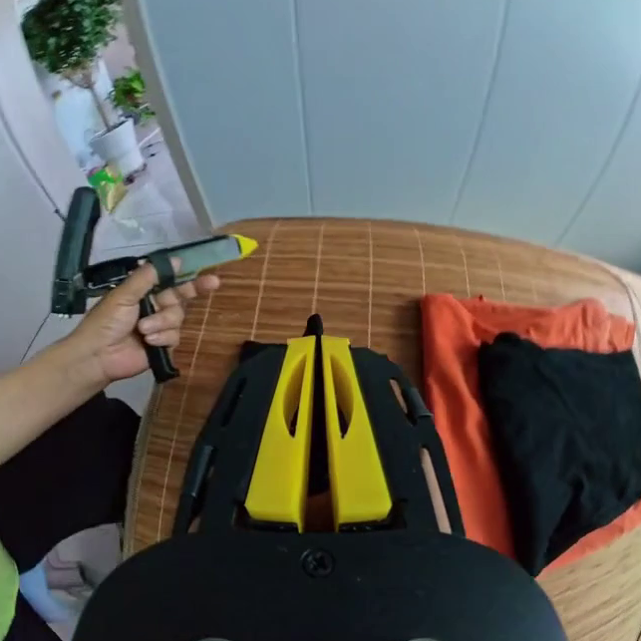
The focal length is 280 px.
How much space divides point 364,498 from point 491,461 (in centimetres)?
27.9

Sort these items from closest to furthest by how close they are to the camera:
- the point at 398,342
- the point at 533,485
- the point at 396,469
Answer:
the point at 396,469 → the point at 533,485 → the point at 398,342

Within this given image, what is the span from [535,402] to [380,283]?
248mm

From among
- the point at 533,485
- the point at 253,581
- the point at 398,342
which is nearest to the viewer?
the point at 253,581

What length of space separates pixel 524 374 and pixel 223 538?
0.34 m

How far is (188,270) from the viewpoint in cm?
27.5

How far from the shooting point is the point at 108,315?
21.6cm

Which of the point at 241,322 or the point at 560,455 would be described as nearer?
the point at 560,455

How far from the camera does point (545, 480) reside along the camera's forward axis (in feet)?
0.64

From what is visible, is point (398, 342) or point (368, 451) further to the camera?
point (398, 342)

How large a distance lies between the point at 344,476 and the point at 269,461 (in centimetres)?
2.0

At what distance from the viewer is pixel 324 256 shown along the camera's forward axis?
0.40 m

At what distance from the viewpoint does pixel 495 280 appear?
0.38m

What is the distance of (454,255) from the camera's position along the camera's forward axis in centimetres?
40.2

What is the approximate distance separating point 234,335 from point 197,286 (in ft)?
0.28

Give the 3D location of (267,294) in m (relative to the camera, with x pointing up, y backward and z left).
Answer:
(0.036, -0.378, 0.072)

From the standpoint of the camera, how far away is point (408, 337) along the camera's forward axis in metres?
0.34

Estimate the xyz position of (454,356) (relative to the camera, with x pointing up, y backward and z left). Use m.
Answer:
(-0.041, -0.311, -0.162)

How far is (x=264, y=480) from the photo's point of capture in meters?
0.06

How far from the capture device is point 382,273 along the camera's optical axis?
387 millimetres

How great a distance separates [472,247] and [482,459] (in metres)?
0.32

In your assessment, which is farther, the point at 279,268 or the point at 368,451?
the point at 279,268

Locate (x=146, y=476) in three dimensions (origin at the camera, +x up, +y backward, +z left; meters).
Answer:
(-0.182, -0.261, 0.213)
